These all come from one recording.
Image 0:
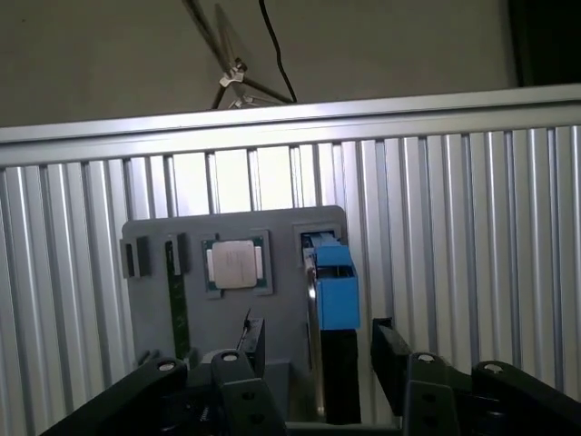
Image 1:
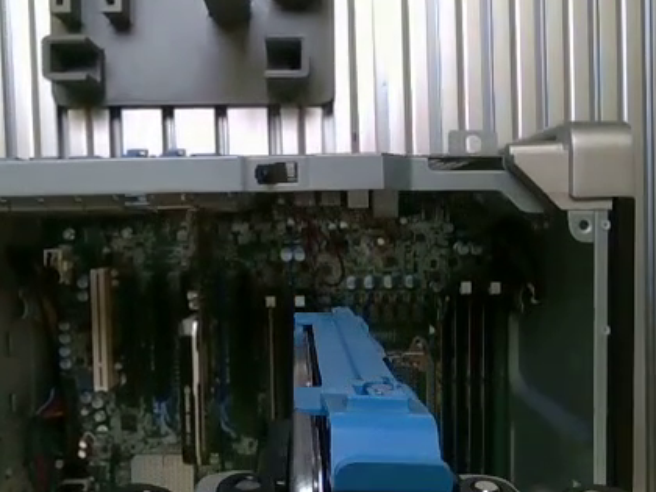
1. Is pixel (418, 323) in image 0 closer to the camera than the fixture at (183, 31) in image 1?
yes
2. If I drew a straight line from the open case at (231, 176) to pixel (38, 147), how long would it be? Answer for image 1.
about 231 mm
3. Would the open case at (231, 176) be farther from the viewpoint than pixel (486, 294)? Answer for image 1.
no
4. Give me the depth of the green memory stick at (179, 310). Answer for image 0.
about 315 mm
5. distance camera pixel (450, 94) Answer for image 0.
about 328 mm
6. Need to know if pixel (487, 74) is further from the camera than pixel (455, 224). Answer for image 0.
yes
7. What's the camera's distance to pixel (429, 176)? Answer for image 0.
about 332 mm
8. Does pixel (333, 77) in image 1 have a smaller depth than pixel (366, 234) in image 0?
no
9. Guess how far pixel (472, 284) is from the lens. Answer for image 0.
about 335 mm
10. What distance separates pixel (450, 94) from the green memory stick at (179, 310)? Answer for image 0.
about 313 mm
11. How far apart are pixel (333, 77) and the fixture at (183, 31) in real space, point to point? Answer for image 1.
about 113 mm
